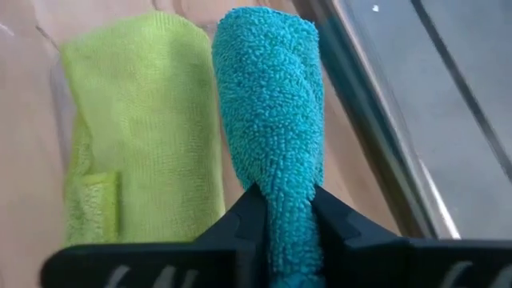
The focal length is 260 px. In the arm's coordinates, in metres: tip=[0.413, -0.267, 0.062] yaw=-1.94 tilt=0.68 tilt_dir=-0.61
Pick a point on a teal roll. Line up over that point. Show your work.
Teal roll: at (272, 120)
Spot straight below the gripper: (282, 189)
Error right in the picture ≈ -0.011 m
Error up in the picture ≈ 0.019 m
Picture right, in the arm's axes = (cos(yaw), sin(yaw)) = (cos(-1.94), sin(-1.94)) = (-0.361, -0.933)
Picture up, in the arm's axes = (-sin(yaw), cos(yaw)) = (0.933, -0.361)
Move = error right × picture right + error up × picture up = -0.011 × (-0.361, -0.933) + 0.019 × (0.933, -0.361) = (0.022, 0.003) m
New position = tip + move = (0.413, -0.267) + (0.022, 0.003) = (0.435, -0.264) m
Length of the move = √(0.022² + 0.003²) = 0.022 m
Lined up before the move (within 0.02 m)? 0.022 ≥ 0.02, so no
